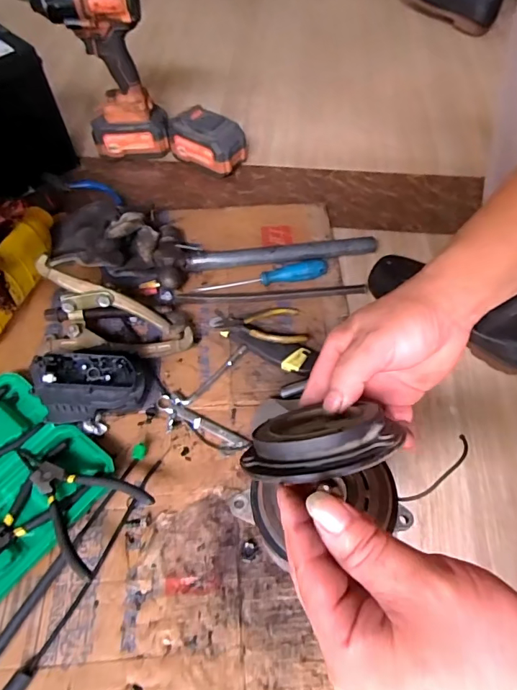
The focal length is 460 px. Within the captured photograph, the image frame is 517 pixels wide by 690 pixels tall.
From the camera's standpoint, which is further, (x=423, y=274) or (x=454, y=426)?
(x=454, y=426)

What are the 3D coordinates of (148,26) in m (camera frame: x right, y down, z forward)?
(-0.285, -0.827, 1.183)

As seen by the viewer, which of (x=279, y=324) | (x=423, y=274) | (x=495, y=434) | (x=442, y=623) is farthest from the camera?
(x=279, y=324)

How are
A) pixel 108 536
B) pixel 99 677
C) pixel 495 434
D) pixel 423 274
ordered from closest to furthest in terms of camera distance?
pixel 423 274, pixel 99 677, pixel 108 536, pixel 495 434

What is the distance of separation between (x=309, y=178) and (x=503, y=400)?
0.500 metres

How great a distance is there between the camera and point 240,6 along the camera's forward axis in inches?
49.37

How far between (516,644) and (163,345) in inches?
19.66

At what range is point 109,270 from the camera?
69.1 cm

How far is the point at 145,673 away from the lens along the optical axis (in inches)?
17.14

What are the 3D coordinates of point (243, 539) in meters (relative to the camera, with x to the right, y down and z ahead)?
(-0.016, 0.210, 0.493)

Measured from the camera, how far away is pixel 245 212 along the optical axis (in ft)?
2.524

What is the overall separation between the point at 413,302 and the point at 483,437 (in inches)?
13.35

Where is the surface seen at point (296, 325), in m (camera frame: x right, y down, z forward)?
(0.053, -0.027, 0.642)

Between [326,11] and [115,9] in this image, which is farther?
[326,11]

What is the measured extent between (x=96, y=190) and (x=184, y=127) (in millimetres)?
195

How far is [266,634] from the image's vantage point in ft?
1.487

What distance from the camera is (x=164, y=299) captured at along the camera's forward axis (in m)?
0.672

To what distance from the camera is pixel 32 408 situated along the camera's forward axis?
575 mm

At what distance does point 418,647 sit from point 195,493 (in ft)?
1.254

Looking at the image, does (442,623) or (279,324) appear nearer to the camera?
(442,623)

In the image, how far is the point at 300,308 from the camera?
0.658m

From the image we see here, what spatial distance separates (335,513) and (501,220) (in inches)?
8.30

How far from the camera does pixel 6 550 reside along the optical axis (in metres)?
0.475
